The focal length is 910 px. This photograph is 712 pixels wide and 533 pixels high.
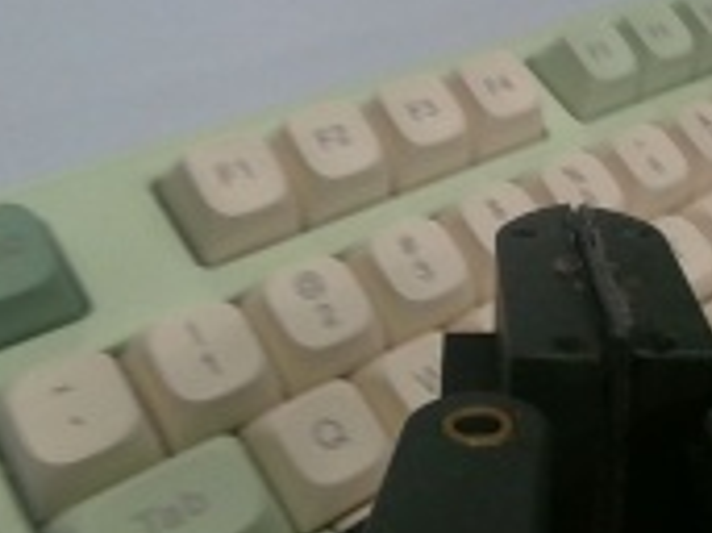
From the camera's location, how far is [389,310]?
0.476 ft

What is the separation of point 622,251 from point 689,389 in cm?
2.2

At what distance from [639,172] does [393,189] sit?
0.156 ft

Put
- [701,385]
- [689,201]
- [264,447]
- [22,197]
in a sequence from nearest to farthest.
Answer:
[701,385] → [264,447] → [22,197] → [689,201]

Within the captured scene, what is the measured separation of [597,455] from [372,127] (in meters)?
0.100

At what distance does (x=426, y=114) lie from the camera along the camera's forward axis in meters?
0.166

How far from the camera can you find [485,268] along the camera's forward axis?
0.152 meters

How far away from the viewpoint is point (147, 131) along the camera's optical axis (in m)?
0.209

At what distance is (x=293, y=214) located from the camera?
0.154 meters

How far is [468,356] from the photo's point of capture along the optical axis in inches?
3.62

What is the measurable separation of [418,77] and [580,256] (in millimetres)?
86

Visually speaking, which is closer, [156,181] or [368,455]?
[368,455]

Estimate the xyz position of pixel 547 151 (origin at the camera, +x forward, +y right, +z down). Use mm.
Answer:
(178, 39, -23)

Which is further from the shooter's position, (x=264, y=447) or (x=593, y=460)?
(x=264, y=447)

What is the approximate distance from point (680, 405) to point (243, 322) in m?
0.074

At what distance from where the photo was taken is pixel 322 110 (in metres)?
0.160

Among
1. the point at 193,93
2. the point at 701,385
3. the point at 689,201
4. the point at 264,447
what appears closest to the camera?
the point at 701,385

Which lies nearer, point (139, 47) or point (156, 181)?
point (156, 181)

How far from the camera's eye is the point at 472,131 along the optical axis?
17.2 centimetres

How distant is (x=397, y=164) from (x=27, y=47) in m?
0.105

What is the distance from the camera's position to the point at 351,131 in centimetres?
16.0

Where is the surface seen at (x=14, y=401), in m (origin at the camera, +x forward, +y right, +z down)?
(0.123, -0.043, 0.017)

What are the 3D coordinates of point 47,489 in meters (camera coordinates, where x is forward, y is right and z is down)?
(0.121, -0.039, 0.028)
